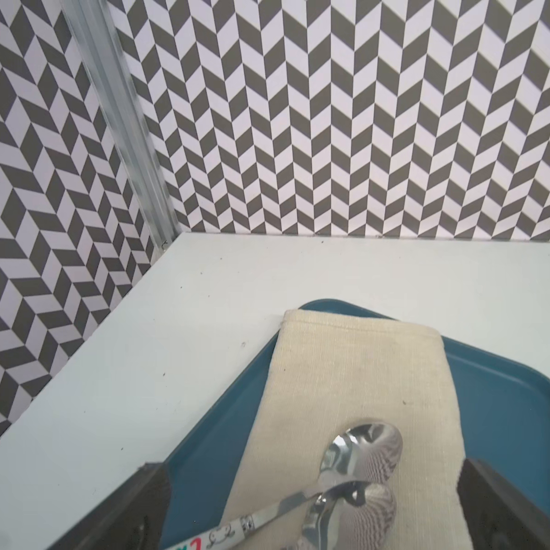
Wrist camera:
**Question:** Horizontally speaking, is the beige cloth seen at [356, 371] right of the tool tip?
**Answer:** Yes

**Question:** Horizontally speaking, is the dark-blue tray seen at [522, 418] right of the tool tip?
**Answer:** Yes

**Question:** In gripper-forward terms, how far away is the beige cloth seen at [356, 371] from the tips? In inches, please. Round it. Tell me briefly.
**Answer:** Approx. 5 inches.

**Question:** How far ahead along the tool axis is the dark-blue tray seen at [522, 418] from the TCP? In inches, please. Round it. Tell me briefly.
**Answer:** Close to 4 inches.

